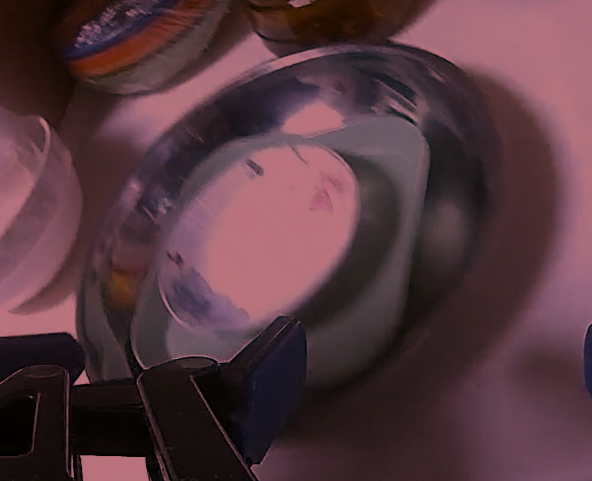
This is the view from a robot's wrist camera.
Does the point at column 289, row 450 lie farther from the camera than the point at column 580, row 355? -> yes
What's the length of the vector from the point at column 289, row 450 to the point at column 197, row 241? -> approx. 11.8 centimeters
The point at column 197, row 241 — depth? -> approx. 33.8 centimeters
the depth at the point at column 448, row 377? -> approx. 25.1 centimeters
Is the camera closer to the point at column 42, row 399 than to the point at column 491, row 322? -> yes
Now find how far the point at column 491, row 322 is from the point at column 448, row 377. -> approx. 2.7 centimeters
